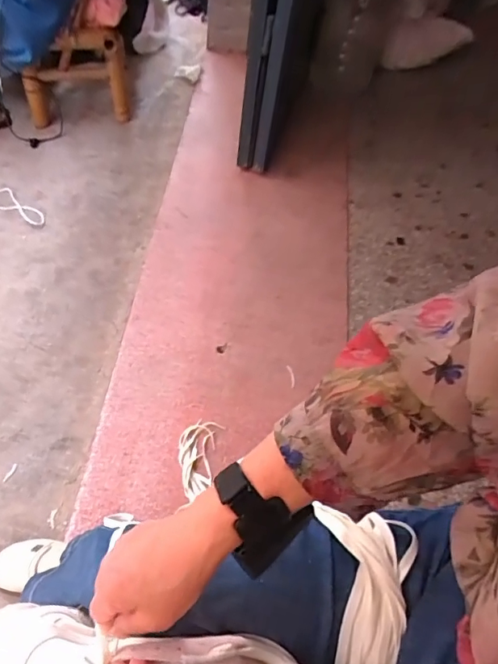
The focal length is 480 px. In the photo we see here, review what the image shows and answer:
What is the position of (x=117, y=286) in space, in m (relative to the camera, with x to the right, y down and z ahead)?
(-0.334, -0.113, 1.207)

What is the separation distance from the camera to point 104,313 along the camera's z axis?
1.14 meters

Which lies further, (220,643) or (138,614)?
(220,643)

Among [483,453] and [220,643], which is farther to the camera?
[220,643]

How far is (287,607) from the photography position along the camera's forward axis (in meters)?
0.37

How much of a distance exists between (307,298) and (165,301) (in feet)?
1.12

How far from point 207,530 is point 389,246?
1187mm

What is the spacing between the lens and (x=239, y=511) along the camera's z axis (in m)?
0.29

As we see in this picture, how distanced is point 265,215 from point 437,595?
3.571 feet

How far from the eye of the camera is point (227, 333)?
43.50 inches

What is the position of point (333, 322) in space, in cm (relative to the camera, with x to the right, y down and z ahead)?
(19.8, -1.8, 116.5)

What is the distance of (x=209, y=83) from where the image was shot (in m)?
1.78

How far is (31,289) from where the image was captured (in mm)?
1159

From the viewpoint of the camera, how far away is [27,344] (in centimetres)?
105.5

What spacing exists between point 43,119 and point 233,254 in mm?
812

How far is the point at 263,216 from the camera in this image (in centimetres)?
130.9

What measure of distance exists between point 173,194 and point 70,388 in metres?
0.65

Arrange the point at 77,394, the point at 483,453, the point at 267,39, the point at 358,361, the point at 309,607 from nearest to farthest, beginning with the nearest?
the point at 483,453, the point at 358,361, the point at 309,607, the point at 77,394, the point at 267,39

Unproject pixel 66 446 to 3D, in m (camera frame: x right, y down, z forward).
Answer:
(-0.368, 0.231, 0.919)

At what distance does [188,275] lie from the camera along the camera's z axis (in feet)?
3.97

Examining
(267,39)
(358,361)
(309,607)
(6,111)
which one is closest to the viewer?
(358,361)

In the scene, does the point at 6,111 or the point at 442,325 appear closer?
the point at 442,325

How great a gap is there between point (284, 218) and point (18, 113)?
92.7 centimetres
